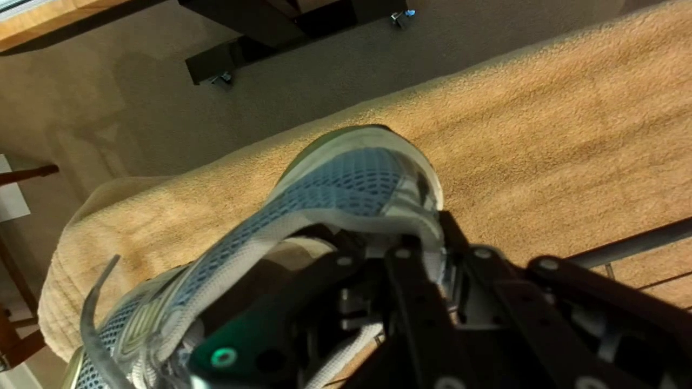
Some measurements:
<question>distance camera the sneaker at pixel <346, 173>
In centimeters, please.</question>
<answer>About 16.2 centimeters.</answer>
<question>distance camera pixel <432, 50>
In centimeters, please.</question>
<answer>About 114.8 centimeters.</answer>
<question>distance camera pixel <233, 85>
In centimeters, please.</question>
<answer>About 122.3 centimeters.</answer>
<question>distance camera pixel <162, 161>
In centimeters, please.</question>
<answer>About 130.0 centimeters.</answer>
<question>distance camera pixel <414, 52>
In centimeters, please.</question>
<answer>About 115.3 centimeters.</answer>
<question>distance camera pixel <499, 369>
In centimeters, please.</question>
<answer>About 8.3 centimeters.</answer>
